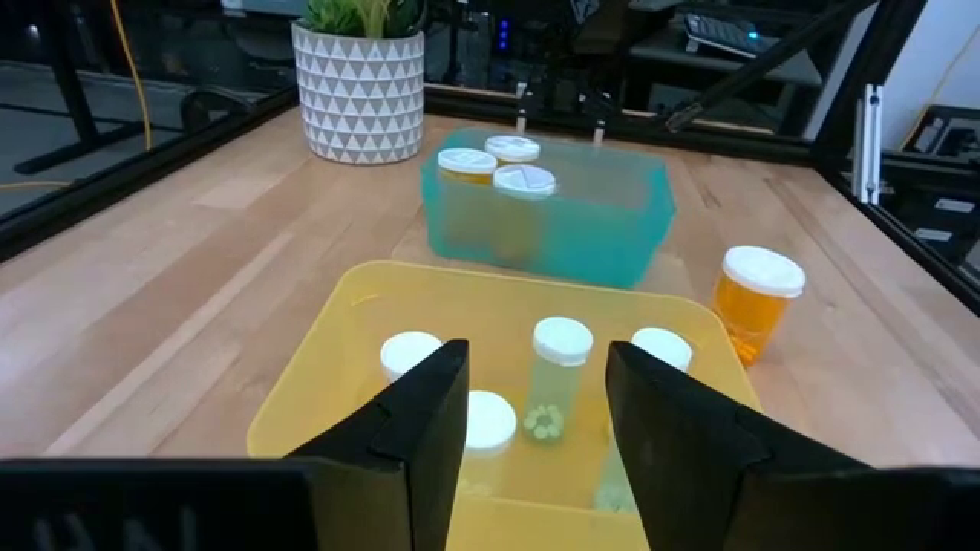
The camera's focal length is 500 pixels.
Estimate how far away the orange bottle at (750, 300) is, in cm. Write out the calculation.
Actual span ≈ 4.2 cm
Edges: (718, 279), (779, 320)
Span in the image = √((779 − 718)² + (320 − 279)²) = 73 px
Depth = focal length × actual span ÷ span in the image = 500 × 4.2 ÷ 73 = 28.8 cm
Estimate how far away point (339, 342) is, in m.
0.243
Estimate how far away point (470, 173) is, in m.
0.374
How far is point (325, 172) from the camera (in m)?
0.511
